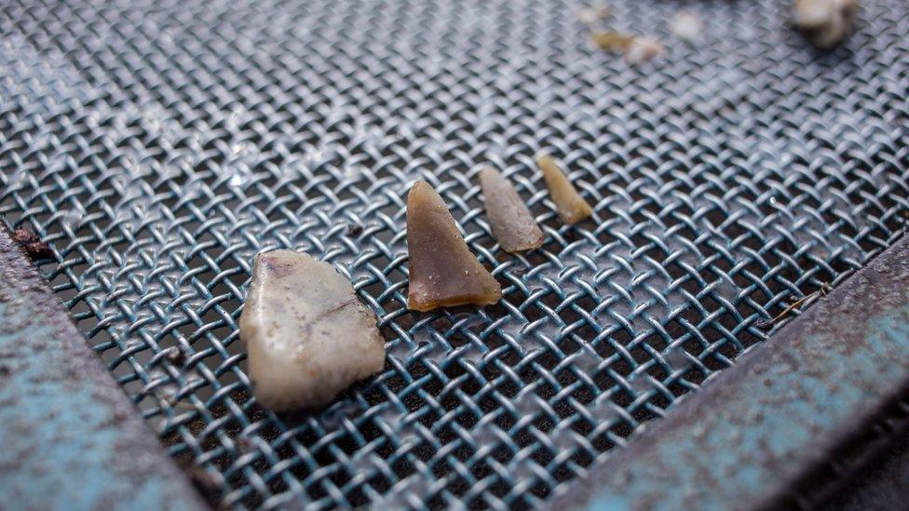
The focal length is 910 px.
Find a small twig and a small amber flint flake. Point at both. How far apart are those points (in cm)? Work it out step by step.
Small twig: pixel (793, 307), depth ≈ 14.2 cm
Small amber flint flake: pixel (441, 258), depth ≈ 14.0 cm
Offset across the image ≈ 5.5 cm
Depth offset = 14.2 - 14.0 = 0.2 cm
Total distance = √(offset across the image² + depth offset²) = √(5.5² + 0.2²) = 5.5 cm
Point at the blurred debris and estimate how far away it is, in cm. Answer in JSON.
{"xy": [629, 46], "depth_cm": 19.4}
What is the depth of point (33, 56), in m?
0.18
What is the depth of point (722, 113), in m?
0.18
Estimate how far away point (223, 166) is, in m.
0.16
